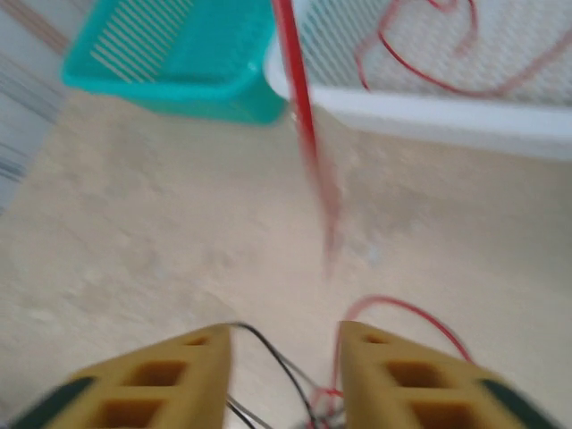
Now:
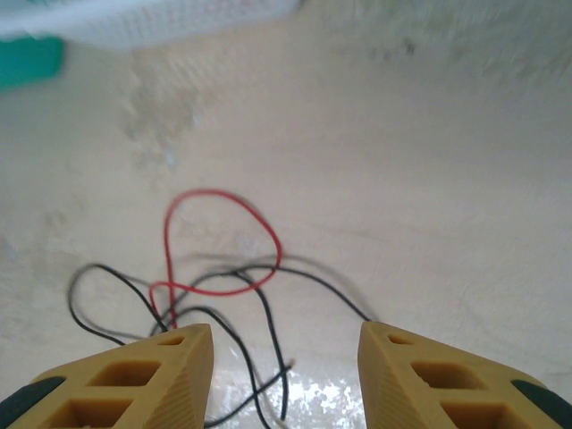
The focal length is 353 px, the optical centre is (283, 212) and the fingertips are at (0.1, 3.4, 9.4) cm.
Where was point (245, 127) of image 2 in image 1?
[475, 256]
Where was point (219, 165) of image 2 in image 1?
[431, 284]
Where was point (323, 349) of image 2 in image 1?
out of view
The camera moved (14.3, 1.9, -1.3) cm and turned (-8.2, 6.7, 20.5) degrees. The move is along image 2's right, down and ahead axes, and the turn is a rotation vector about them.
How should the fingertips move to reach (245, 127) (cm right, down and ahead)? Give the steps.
Match in image 1: (475, 256)
Lens distortion: small
With the camera's turn undone = (475, 256) rotated by (8.2, -6.7, -20.5) degrees = (420, 146)
Shift in x = 420 - 245 = 175 px
Pixels from centre = 420 - 283 = 137 px
Depth = (focal length * move right - pixels from centre * move ahead) / shift = (353 * 14.3 - 137 * (-1.3)) / 175 = (5047.9 - (-178.1)) / 175 = 5226 / 175 = 29.9 cm
Right of the camera = (x - centre x) * depth / focal length = (245 - 283) * 29.9 / 353 = -3.2 cm
Down from the camera = (y - centre y) * depth / focal length = (127 - 212) * 29.9 / 353 = -7.2 cm
From the fingertips = (right, down, depth) - fingertips = (-3.2, -7.2, 29.9) - (0.1, 3.4, 9.4) = (-3.3, -10.6, 20.5) cm
Between the fingers? no
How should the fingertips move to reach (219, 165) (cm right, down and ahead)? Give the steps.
Match in image 1: (431, 284)
Lens distortion: small
With the camera's turn undone = (431, 284) rotated by (8.2, -6.7, -20.5) degrees = (390, 185)
Shift in x = 390 - 219 = 171 px
Pixels from centre = 390 - 283 = 107 px
Depth = (focal length * move right - pixels from centre * move ahead) / shift = (353 * 14.3 - 107 * (-1.3)) / 171 = (5047.9 - (-139.1)) / 171 = 5187 / 171 = 30.3 cm
Right of the camera = (x - centre x) * depth / focal length = (219 - 283) * 30.3 / 353 = -5.5 cm
Down from the camera = (y - centre y) * depth / focal length = (165 - 212) * 30.3 / 353 = -4.0 cm
From the fingertips = (right, down, depth) - fingertips = (-5.5, -4.0, 30.3) - (0.1, 3.4, 9.4) = (-5.6, -7.4, 20.9) cm
Between the fingers? no
